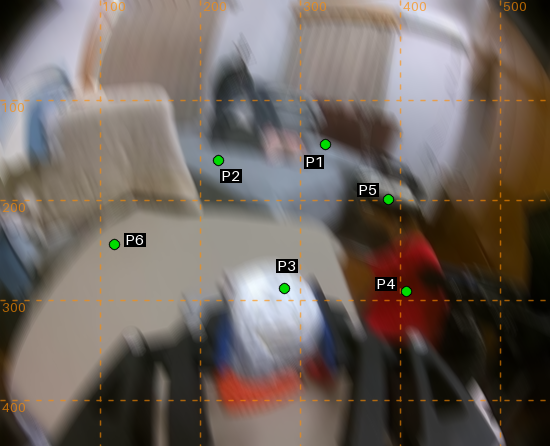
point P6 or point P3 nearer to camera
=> point P3
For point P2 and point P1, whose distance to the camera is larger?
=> point P1
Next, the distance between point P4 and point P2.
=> 109.8 cm
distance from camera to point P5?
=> 115.3 cm
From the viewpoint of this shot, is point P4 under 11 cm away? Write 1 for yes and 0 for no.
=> 0
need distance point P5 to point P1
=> 142.3 cm
